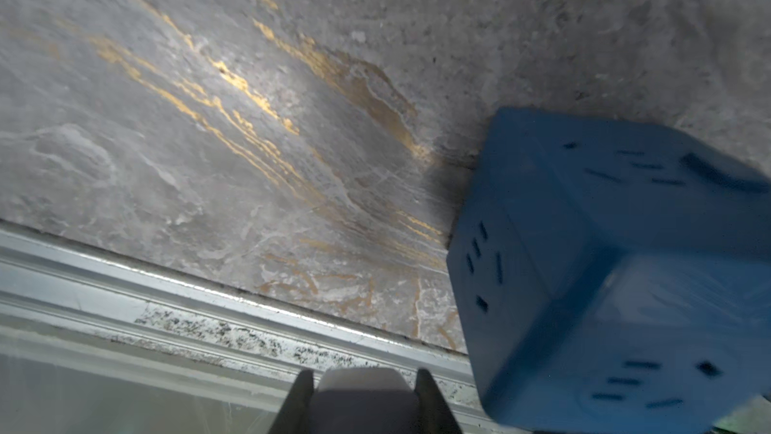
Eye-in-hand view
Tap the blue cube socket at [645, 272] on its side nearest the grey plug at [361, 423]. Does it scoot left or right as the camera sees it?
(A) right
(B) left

A

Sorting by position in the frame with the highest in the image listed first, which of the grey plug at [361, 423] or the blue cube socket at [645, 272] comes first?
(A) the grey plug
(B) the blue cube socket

B

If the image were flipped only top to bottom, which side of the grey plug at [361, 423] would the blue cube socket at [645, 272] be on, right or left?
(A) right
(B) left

A

